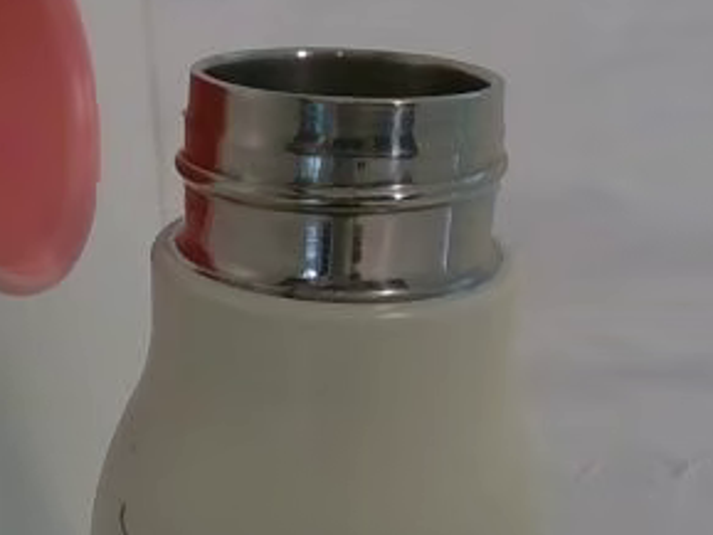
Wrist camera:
The z-distance from the camera to the surface at (151,215) is 43 cm.
In camera coordinates, the surface at (650,124) has a depth of 41 cm.
The surface at (40,38) and the surface at (650,124) are 29 cm apart.
Checking the surface at (637,171) against the surface at (40,38), the farther from the camera turns out to be the surface at (637,171).
Seen from the camera, the surface at (8,361) lies at a depth of 29 cm.
